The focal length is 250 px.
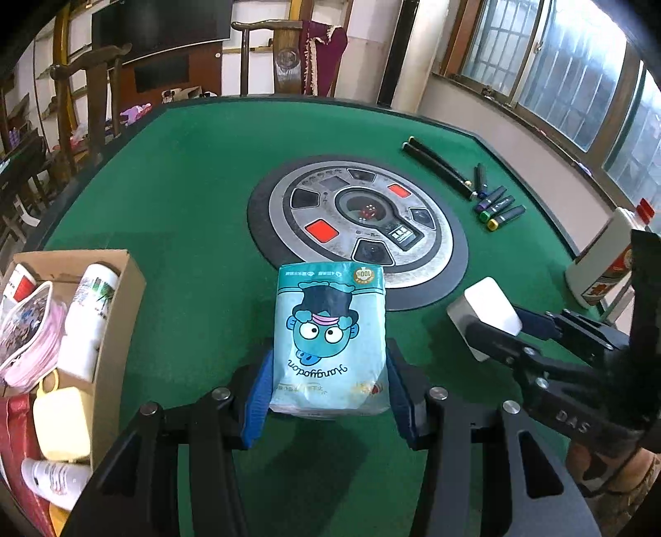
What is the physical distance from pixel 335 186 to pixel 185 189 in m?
0.165

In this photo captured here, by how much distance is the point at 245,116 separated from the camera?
1.242ft

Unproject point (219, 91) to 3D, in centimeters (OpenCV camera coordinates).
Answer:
(-89.9, -152.6, 151.6)

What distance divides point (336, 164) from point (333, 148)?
0.049 m

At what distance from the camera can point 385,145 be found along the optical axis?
0.366m

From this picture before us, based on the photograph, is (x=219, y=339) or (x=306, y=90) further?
(x=306, y=90)

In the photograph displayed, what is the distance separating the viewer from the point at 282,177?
0.859ft

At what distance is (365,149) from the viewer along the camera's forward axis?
0.341 m

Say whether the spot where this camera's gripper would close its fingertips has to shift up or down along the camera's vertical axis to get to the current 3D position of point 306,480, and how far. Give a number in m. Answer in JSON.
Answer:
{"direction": "down", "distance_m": 0.077}

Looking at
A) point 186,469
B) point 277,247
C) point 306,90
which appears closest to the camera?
point 186,469

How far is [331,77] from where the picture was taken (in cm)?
87.7

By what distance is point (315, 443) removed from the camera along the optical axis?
0.399ft

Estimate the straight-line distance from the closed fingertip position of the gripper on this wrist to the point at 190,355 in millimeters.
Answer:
90

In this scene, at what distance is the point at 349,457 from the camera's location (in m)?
0.119

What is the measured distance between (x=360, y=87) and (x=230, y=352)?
237.5 cm

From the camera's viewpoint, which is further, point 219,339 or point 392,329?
point 392,329

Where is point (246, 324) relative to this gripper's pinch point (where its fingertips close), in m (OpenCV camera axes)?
(-0.054, -0.004, 0.029)

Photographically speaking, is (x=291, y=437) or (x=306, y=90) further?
(x=306, y=90)

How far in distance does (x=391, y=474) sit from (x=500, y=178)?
53.5 cm

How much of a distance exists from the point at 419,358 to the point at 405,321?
0.099 ft

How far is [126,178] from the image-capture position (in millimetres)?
238

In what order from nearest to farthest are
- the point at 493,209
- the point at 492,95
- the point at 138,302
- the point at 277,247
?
the point at 138,302 → the point at 277,247 → the point at 493,209 → the point at 492,95

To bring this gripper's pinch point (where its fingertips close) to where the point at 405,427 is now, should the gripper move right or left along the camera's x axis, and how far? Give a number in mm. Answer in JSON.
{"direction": "right", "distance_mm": 26}

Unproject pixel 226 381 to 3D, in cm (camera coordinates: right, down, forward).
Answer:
(-6.2, 6.2, 13.4)

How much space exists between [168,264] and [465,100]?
74.29 inches

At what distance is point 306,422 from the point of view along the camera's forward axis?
0.129 m

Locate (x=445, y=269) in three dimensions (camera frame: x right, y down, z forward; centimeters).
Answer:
(10.7, -0.7, 21.6)
